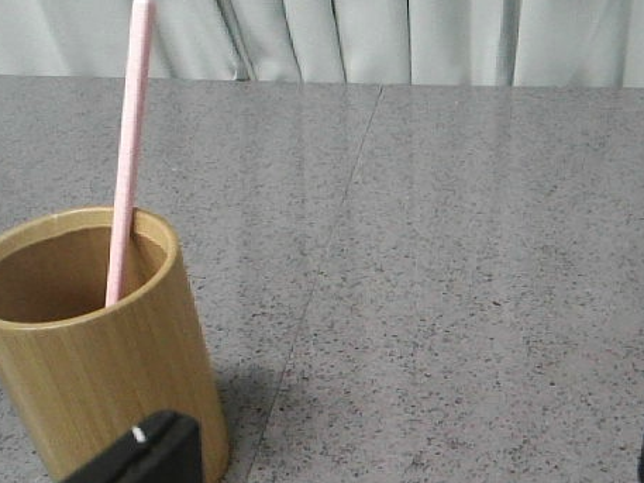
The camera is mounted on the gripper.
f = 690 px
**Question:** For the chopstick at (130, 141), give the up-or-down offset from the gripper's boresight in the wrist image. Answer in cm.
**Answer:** up by 1.7 centimetres

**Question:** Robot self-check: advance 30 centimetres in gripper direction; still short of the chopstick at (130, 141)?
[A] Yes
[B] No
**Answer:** B

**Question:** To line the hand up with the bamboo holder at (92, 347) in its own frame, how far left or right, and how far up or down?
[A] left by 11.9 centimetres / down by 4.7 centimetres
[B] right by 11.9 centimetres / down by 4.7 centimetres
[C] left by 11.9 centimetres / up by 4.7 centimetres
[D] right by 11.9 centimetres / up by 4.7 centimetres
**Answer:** A

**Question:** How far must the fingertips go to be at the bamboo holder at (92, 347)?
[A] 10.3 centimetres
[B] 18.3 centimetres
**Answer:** B

